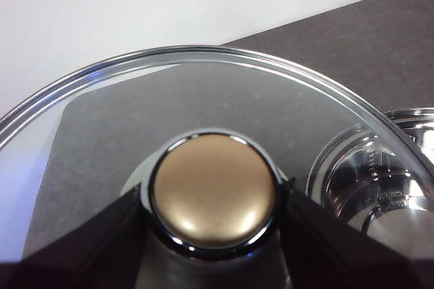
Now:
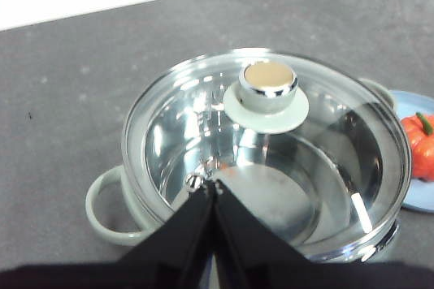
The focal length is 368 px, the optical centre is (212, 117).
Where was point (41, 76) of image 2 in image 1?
[222, 102]
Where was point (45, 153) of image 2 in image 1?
hidden
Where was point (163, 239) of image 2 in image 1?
on the gripper
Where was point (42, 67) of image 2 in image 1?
[223, 92]
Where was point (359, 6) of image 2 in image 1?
out of view
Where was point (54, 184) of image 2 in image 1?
hidden
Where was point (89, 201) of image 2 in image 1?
hidden
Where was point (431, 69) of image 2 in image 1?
out of view
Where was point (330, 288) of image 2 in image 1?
on the gripper
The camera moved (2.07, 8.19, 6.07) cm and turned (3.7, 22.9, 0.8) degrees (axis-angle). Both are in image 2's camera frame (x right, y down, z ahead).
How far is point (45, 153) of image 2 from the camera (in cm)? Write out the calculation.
Match in image 1: hidden, so can't triangulate
Depth ≈ 48.3 cm
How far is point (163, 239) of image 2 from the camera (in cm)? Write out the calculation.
Match in image 1: it moves with the camera, so can't triangulate
Depth ≈ 8.8 cm
